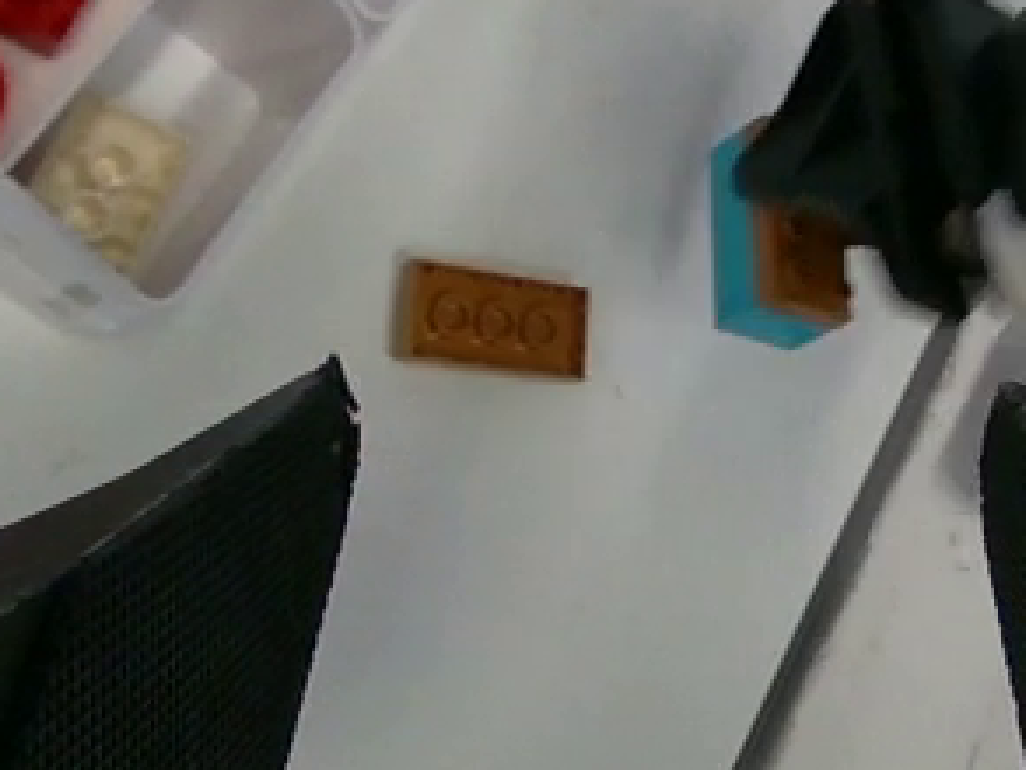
[INFO] object width the flat orange-brown plate: 0.032 metres
[INFO] viewer distance to the flat orange-brown plate: 0.441 metres
